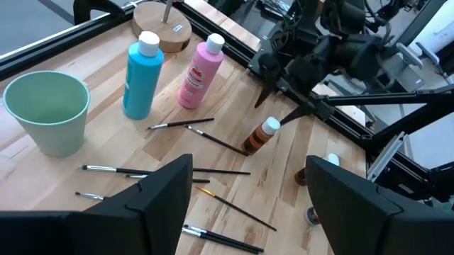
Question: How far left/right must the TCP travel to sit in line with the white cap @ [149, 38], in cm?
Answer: Should be 12.0 centimetres left.

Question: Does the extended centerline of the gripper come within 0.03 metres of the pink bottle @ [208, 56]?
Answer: no

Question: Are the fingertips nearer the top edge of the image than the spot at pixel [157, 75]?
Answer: No.

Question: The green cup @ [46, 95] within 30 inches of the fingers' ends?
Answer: yes

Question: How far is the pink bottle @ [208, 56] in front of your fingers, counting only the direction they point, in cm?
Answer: Still 30.8 centimetres.

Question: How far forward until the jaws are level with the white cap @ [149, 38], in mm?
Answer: Still 240 millimetres.

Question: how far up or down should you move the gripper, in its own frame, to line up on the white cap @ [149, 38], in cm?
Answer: The up/down move of the end effector in its own frame that lines it up with the white cap @ [149, 38] is 6.5 centimetres up.

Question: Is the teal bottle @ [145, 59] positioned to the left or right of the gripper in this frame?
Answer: Confirmed: left.

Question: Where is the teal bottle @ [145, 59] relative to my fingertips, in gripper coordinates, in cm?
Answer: The gripper should go 12.8 centimetres left, 3.7 centimetres up and 24.0 centimetres forward.

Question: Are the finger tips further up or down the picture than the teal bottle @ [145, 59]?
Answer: In the picture, the finger tips appear further down.

